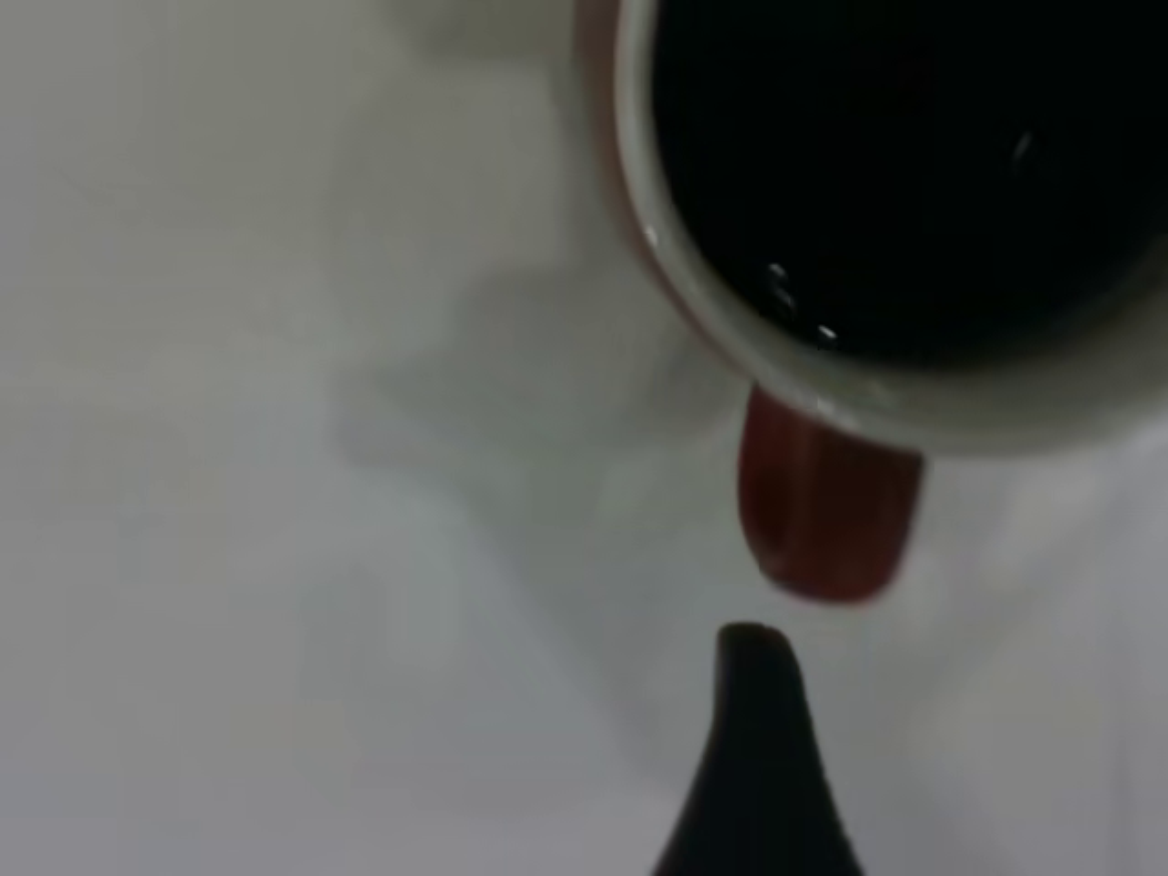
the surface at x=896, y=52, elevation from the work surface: 16 mm
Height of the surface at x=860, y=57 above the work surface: 16 mm
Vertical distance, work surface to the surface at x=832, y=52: 16 mm
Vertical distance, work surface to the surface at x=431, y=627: 0 mm
